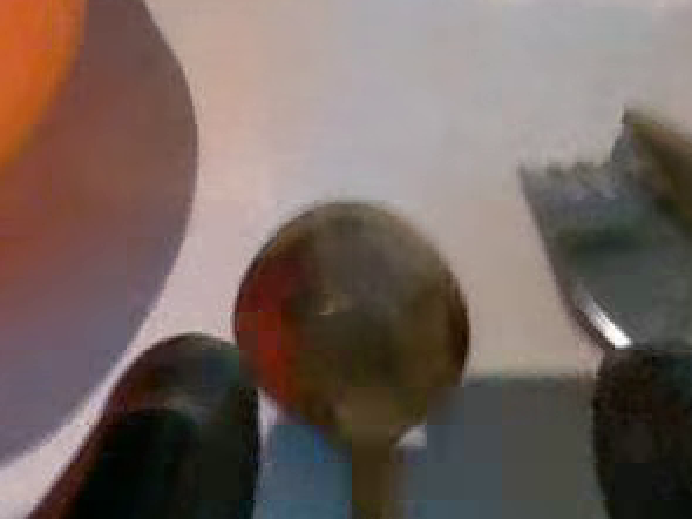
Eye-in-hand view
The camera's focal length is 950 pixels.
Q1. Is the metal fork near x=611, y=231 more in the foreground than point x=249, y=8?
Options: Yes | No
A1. Yes

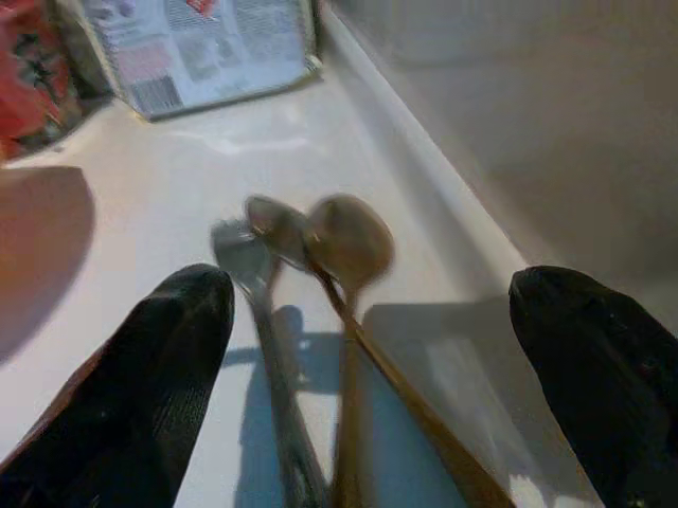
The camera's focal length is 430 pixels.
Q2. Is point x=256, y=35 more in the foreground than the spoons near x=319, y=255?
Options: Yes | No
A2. No

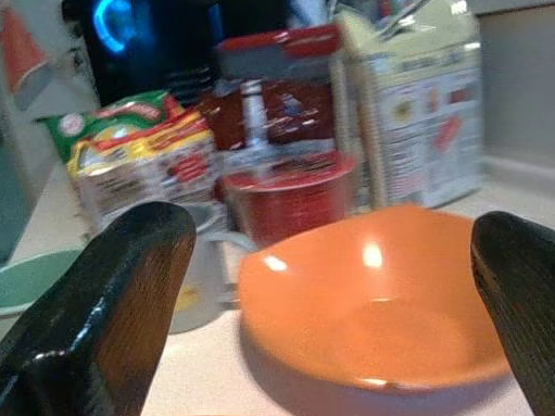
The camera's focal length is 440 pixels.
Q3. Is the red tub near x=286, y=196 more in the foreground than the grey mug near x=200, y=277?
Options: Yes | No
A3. No

